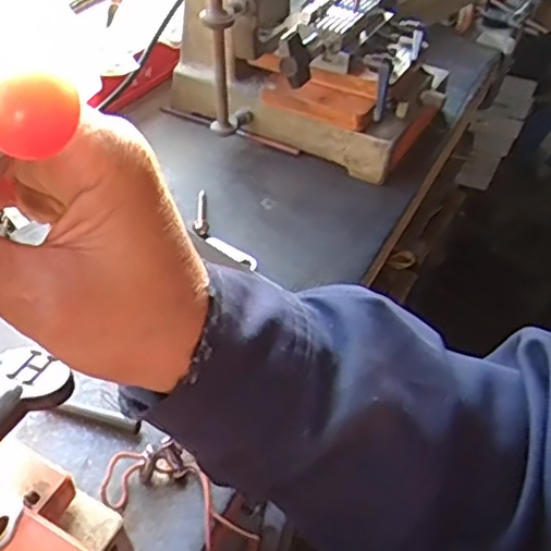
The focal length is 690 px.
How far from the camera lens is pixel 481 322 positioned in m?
1.24

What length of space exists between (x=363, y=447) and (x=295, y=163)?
34.7cm

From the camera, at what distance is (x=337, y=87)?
0.55m

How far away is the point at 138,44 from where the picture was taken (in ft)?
1.97

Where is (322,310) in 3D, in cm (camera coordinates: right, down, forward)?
(1.9, 1.4, 28.4)

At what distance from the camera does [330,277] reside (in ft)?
1.62

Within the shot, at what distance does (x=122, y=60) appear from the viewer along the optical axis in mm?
613

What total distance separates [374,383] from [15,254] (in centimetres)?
13.8

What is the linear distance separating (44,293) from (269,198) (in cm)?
35.9

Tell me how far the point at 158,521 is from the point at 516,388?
7.61 inches

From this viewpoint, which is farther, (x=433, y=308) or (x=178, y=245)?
(x=433, y=308)

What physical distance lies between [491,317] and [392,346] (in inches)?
39.61

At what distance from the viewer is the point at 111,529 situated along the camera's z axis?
0.32 meters

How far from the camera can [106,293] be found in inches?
8.19

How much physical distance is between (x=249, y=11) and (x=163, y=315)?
1.190ft

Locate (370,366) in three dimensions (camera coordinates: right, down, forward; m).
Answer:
(0.036, 0.034, 0.267)

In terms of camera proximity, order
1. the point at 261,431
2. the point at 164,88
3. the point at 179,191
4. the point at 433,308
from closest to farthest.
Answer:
the point at 261,431 → the point at 179,191 → the point at 164,88 → the point at 433,308

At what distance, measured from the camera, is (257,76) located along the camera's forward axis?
550mm

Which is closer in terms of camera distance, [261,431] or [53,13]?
[261,431]

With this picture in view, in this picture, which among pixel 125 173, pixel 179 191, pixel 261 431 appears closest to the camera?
pixel 125 173

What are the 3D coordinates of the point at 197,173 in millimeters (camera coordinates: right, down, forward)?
(-63, -83, 555)

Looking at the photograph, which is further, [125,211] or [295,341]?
[295,341]

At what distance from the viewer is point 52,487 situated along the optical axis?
0.31 metres
